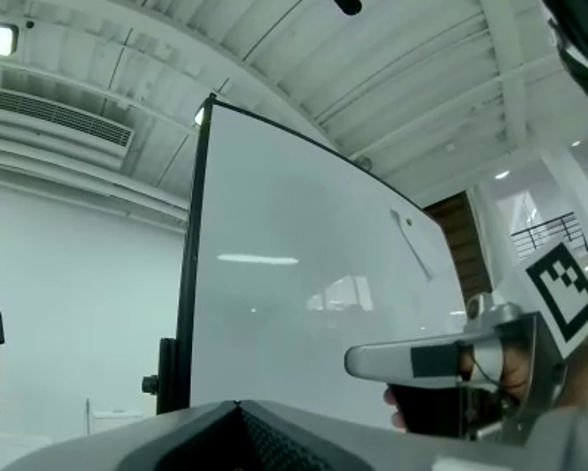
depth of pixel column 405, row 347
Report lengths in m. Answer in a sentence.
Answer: The distance from the camera to pixel column 405, row 347 is 0.136 meters.
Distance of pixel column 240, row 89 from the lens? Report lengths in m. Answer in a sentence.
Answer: The camera sees pixel column 240, row 89 at a depth of 1.488 meters.
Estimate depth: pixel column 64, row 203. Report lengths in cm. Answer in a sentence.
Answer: The camera is separated from pixel column 64, row 203 by 137.4 centimeters.
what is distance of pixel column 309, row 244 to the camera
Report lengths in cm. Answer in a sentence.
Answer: The depth of pixel column 309, row 244 is 45.4 centimeters.
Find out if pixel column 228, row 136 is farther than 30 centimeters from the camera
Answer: yes
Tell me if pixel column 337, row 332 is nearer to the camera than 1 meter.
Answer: yes
